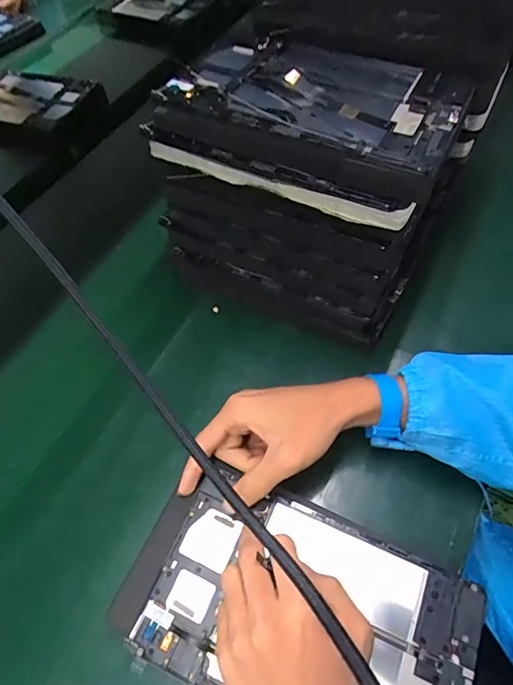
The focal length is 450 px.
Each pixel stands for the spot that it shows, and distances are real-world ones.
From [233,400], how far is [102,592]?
197 millimetres

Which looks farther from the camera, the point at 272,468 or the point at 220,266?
the point at 220,266

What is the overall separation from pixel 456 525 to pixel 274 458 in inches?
6.99

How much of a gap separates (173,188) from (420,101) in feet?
0.80

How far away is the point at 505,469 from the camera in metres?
0.38

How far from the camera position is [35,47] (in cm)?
91.3

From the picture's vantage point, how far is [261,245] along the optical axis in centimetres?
45.3

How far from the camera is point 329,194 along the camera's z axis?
14.10 inches

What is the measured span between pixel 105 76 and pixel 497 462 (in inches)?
40.34

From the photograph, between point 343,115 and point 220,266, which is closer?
point 343,115

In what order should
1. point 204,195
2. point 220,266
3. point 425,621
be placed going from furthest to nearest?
point 220,266, point 204,195, point 425,621

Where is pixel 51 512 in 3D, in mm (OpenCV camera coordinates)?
(-187, 155, 411)

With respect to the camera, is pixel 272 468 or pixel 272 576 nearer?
pixel 272 576

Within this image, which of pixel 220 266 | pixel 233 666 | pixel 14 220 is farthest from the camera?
pixel 220 266

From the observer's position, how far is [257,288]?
0.49 m

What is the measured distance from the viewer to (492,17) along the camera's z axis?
15.58 inches

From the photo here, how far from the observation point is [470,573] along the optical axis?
1.392 ft

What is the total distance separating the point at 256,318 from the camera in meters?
0.52

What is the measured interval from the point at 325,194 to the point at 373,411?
0.599 ft

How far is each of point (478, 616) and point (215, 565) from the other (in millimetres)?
205

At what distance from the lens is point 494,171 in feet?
2.15

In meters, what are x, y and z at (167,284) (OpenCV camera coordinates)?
(-0.108, -0.071, 0.547)

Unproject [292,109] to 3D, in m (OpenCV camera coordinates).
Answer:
(0.029, -0.190, 0.367)
